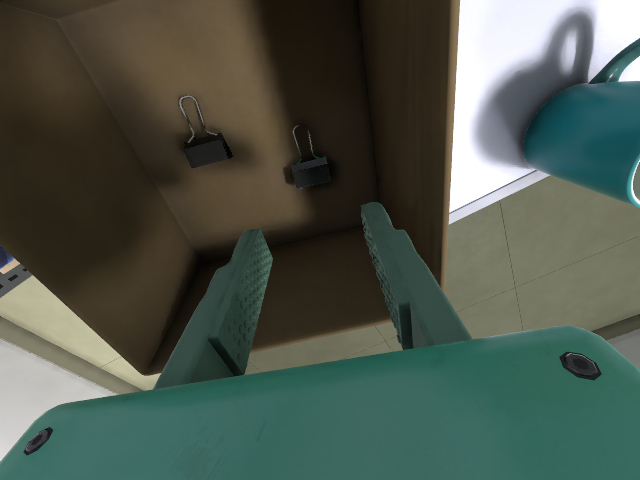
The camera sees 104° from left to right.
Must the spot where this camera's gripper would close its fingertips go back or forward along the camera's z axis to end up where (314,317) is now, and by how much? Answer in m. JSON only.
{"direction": "forward", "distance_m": 0.033}

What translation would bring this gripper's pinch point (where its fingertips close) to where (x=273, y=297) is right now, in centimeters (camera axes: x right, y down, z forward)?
(-3.5, 5.6, 6.0)

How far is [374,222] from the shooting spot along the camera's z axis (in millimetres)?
111

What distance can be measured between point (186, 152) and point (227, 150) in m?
0.03

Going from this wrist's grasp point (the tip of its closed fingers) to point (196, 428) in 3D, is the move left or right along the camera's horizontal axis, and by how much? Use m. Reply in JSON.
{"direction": "left", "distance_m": 0.017}

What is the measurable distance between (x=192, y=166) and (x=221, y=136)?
0.04 m

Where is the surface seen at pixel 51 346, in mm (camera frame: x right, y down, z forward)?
(-1432, 568, 1334)

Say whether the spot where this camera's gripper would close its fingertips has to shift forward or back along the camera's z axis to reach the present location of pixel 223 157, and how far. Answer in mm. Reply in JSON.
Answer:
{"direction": "forward", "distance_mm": 61}

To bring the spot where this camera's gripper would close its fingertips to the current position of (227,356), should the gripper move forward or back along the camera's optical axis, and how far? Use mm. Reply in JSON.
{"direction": "back", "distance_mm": 65}

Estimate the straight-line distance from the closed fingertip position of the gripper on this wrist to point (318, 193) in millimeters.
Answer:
108

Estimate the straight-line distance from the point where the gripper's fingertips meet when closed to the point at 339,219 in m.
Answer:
0.12

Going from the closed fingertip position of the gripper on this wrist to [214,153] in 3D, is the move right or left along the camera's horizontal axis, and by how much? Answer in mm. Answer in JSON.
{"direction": "left", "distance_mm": 83}

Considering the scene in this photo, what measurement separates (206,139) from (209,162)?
1.9 centimetres

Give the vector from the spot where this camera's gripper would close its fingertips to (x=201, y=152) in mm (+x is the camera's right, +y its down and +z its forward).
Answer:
(-93, -63, 59)

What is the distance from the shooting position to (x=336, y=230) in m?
0.27

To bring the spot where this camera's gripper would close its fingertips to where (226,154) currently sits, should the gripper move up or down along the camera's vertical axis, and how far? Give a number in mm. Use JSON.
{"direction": "up", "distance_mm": 62}

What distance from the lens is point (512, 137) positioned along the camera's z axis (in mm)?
238

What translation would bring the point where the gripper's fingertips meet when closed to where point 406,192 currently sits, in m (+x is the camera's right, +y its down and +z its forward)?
(0.062, -0.024, 0.024)

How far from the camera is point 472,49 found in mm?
199

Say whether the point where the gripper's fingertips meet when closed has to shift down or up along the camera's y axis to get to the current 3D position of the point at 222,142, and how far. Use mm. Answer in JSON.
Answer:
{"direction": "up", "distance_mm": 72}
